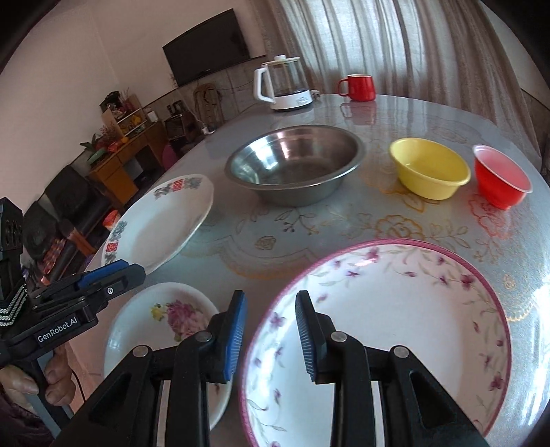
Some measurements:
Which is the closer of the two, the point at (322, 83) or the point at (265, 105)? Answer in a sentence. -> Pretty sure it's the point at (265, 105).
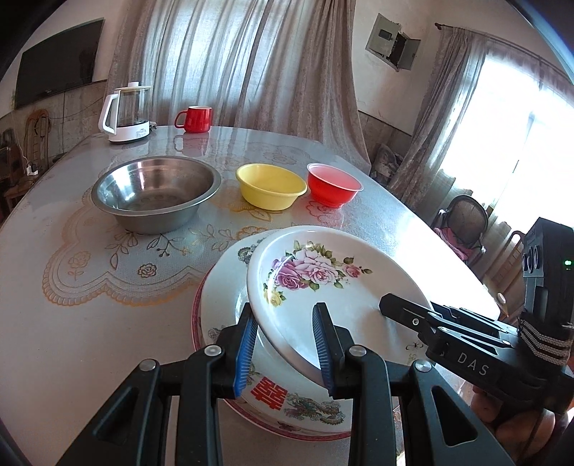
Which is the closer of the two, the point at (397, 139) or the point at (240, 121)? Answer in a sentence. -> Pretty sure it's the point at (240, 121).
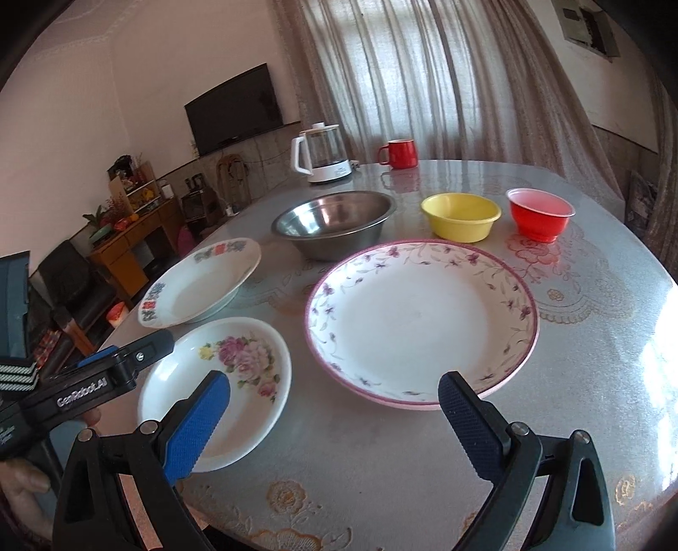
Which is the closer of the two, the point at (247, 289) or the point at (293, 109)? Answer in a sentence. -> Pretty sure it's the point at (247, 289).
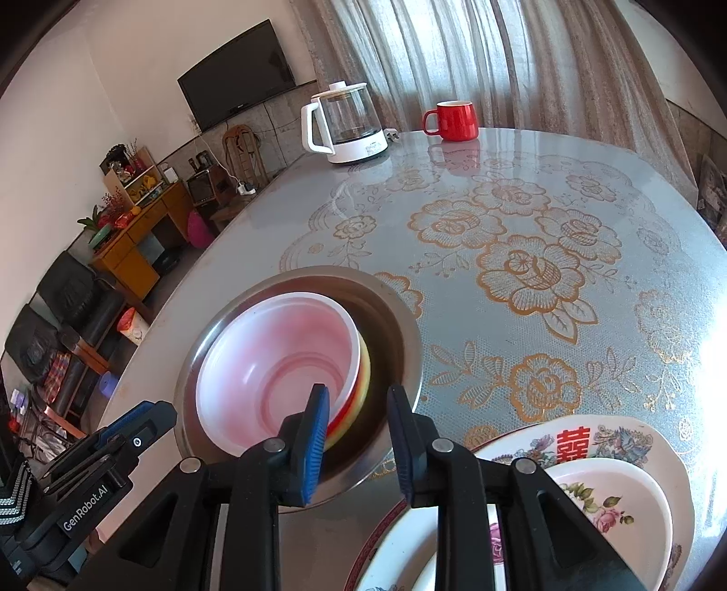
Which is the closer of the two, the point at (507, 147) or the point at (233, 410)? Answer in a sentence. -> Pretty sure it's the point at (233, 410).
